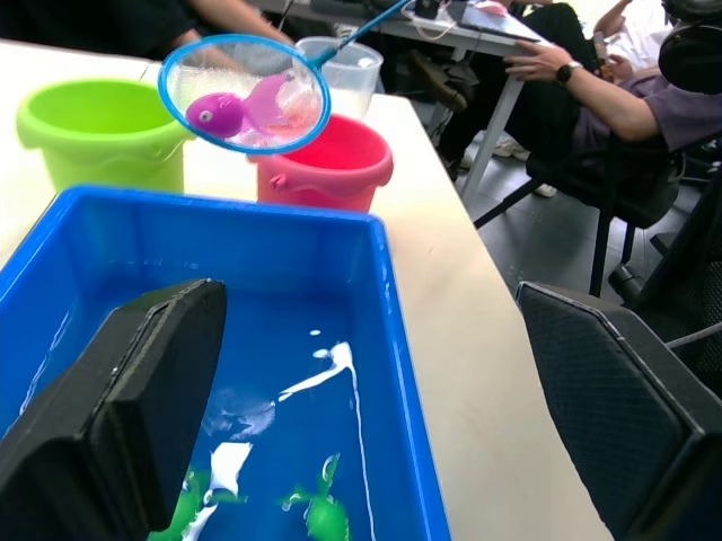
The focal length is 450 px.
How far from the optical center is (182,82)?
0.811 ft

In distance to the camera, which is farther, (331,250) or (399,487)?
(331,250)

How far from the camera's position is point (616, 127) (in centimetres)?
104.9

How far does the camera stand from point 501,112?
1.27 m

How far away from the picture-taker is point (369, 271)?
0.27m

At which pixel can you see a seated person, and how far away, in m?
(587, 95), 1.049 m

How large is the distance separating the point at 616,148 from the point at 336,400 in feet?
3.84

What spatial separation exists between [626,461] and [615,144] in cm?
126.8

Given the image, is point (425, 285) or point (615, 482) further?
point (425, 285)

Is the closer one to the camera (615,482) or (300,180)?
(615,482)

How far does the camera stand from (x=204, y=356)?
0.09 metres

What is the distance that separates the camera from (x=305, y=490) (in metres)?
0.21

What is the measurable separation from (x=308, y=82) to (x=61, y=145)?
0.15 m

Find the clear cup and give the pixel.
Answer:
(344, 69)

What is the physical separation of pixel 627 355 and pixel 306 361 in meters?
0.22

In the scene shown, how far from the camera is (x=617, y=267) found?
0.66 meters

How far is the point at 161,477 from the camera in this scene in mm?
65

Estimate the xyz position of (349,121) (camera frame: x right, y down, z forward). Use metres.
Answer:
(-0.007, -0.125, 0.365)

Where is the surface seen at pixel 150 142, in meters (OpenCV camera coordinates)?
(-0.130, -0.081, 0.277)
